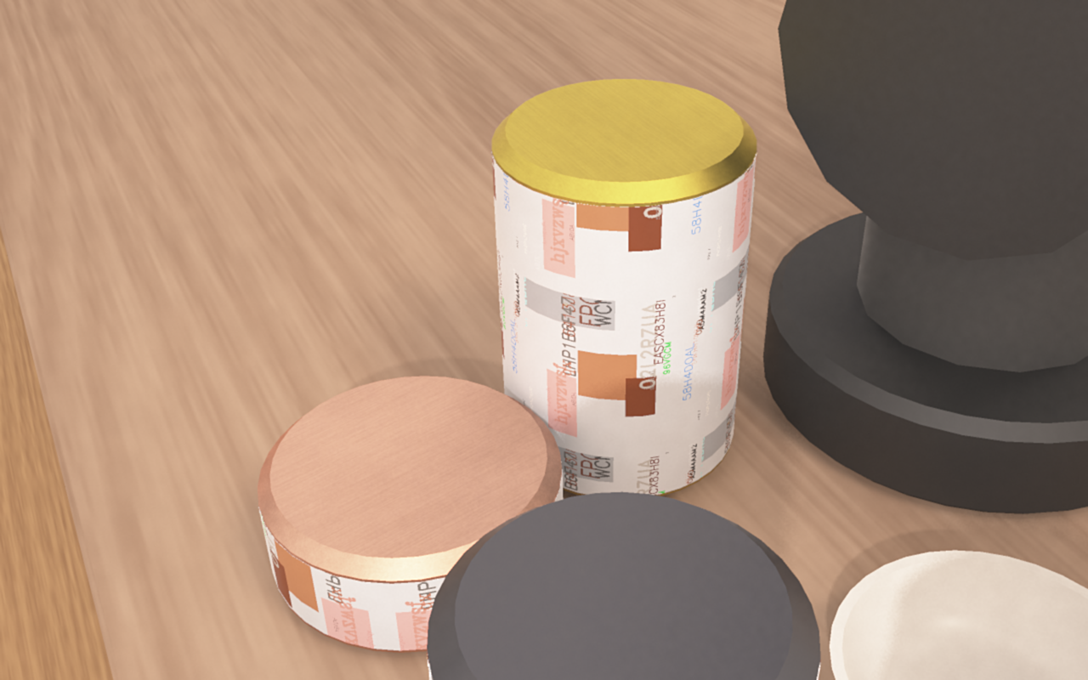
The can at (395, 500) — depth?
a: 0.328 m
b: 0.555 m
a

I'd like the distance from the camera to point (587, 197).
a: 0.833 m
b: 0.511 m
c: 0.193 m
d: 0.314 m
d

Under 0.1 m from the camera, point (686, 198)?
a: No
b: Yes
a

Compare point (839, 204) with point (344, 427): which one is closer to the camera?
a: point (839, 204)
b: point (344, 427)
b

Depth order question: does point (766, 279) come after point (342, 481) going away from the camera?
a: Yes
b: No
a

How far off is point (699, 121) from whoever took this picture?
a: 0.177 m
b: 0.342 m
b

